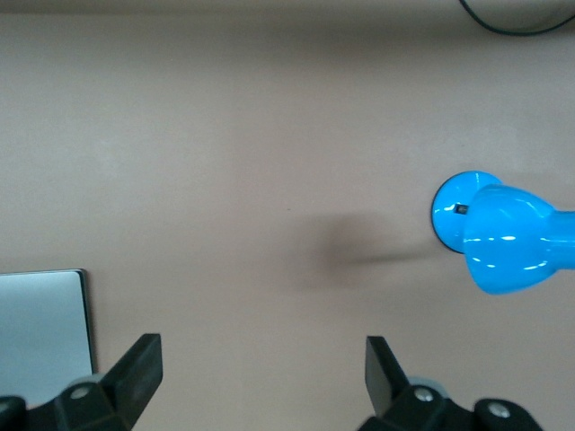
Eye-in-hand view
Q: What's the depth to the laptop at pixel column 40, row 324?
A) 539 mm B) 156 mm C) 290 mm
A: A
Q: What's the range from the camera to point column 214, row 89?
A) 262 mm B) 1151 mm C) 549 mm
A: C
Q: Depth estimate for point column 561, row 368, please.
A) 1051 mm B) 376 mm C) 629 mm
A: C
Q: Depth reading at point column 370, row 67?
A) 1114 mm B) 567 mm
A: B
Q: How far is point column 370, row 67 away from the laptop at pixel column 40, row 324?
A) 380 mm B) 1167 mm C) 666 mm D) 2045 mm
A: C
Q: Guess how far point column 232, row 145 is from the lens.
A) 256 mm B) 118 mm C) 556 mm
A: C
